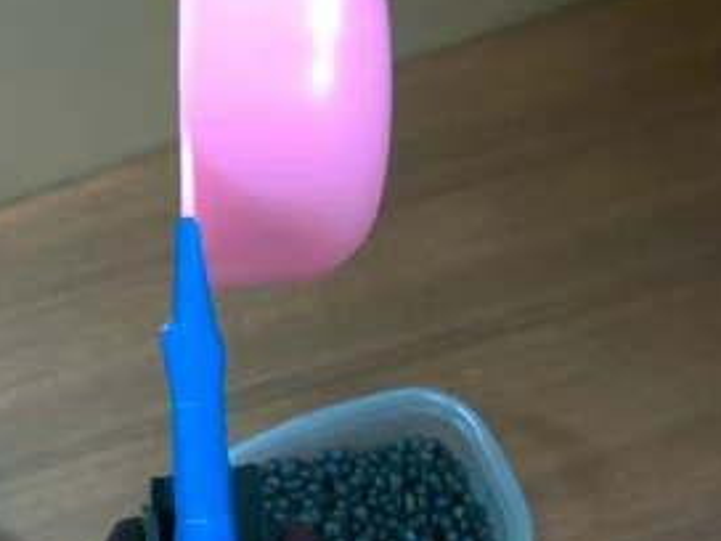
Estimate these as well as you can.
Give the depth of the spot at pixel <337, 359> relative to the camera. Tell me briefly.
About 56.2 centimetres from the camera.
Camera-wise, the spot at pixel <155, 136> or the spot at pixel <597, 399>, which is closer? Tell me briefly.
The nearer one is the spot at pixel <597, 399>.
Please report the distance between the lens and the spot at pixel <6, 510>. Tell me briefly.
51.9 centimetres, roughly.
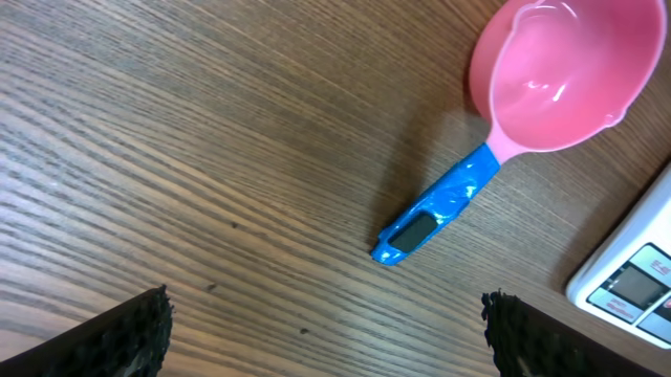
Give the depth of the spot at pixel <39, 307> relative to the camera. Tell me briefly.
About 15.9 centimetres from the camera.
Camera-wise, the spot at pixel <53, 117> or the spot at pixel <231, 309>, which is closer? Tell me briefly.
The nearer one is the spot at pixel <53, 117>.
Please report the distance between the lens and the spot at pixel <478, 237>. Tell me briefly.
21.0 centimetres, roughly.
